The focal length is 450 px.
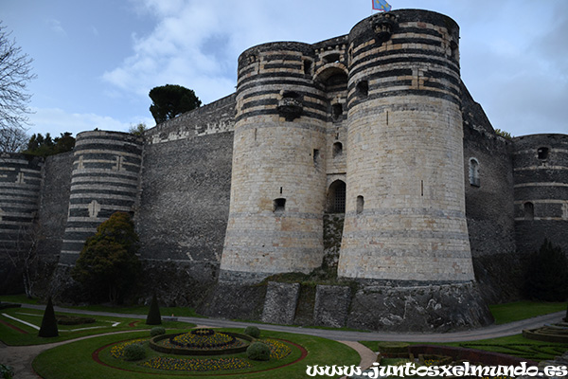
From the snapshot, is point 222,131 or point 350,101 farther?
point 222,131

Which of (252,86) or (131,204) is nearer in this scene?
(252,86)

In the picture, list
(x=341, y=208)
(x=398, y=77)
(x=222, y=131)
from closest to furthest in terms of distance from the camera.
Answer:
1. (x=398, y=77)
2. (x=341, y=208)
3. (x=222, y=131)

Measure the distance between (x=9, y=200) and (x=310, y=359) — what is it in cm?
3776

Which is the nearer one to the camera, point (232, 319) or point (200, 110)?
point (232, 319)

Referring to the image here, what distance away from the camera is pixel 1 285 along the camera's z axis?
38.9 metres

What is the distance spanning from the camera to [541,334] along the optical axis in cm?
1725

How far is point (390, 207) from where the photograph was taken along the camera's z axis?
21906 mm

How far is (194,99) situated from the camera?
5253 centimetres

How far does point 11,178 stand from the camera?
42312 millimetres

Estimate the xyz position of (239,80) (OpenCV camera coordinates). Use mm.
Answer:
(-2875, -7141, 29250)

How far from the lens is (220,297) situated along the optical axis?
26078 mm

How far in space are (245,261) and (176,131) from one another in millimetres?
14555

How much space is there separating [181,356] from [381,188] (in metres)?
12.4

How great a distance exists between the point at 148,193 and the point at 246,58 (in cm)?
1418

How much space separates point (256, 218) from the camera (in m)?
26.2

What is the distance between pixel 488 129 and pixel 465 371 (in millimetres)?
24463

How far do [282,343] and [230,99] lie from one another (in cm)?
1985

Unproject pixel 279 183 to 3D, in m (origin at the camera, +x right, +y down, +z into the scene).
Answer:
(-0.25, -0.36, 26.25)

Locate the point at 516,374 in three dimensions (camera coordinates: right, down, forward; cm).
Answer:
(657, 523, 1266)

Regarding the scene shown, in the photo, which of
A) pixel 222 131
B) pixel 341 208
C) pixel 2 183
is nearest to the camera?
pixel 341 208

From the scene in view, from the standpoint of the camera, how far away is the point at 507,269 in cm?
3134

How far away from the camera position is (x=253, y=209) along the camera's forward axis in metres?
26.3
